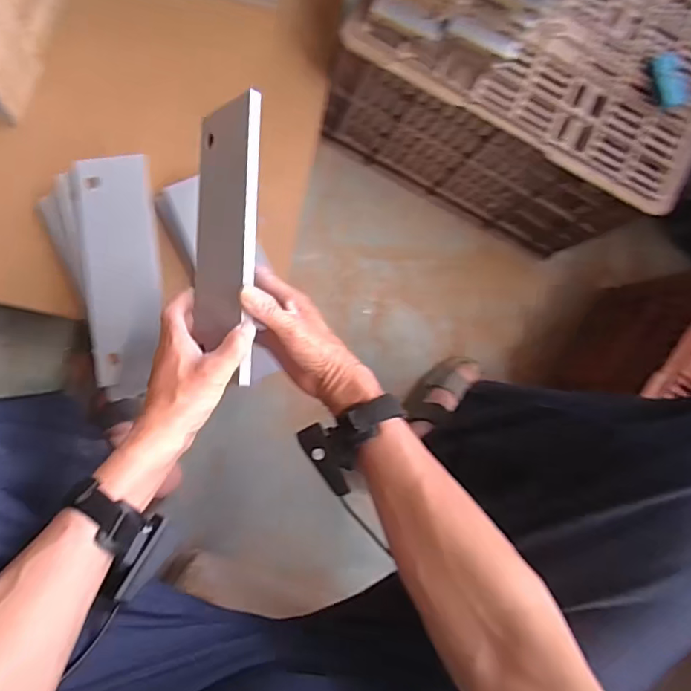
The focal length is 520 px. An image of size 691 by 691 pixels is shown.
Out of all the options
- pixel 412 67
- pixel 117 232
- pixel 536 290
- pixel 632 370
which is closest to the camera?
pixel 117 232

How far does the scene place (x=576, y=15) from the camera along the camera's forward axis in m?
0.690

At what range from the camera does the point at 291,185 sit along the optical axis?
69.5 cm

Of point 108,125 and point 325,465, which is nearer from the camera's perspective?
point 325,465

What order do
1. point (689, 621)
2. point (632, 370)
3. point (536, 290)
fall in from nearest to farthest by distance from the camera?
point (689, 621) < point (632, 370) < point (536, 290)

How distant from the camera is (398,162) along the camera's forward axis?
84.5 centimetres

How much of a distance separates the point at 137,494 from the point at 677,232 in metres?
0.963

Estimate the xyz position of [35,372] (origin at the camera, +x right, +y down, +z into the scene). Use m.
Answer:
(-0.468, 0.040, 0.720)

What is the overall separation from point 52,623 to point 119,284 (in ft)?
1.205

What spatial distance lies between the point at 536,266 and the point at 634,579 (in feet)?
1.925

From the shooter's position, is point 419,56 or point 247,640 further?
point 419,56

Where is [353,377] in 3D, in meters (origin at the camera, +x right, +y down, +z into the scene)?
(0.001, 0.028, 0.487)

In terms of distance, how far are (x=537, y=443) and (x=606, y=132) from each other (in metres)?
0.403

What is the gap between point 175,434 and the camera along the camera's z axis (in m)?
0.409

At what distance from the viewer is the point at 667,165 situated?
2.295ft

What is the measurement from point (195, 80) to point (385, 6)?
0.837 feet

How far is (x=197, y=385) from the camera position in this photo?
0.423 metres

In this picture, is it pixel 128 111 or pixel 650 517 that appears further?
pixel 128 111

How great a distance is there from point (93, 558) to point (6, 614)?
0.061m

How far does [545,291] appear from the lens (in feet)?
3.022

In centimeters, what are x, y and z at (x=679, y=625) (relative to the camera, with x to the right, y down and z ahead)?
(22.9, 19.8, 41.5)

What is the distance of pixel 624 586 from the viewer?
1.371 ft

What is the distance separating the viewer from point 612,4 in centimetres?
70.3
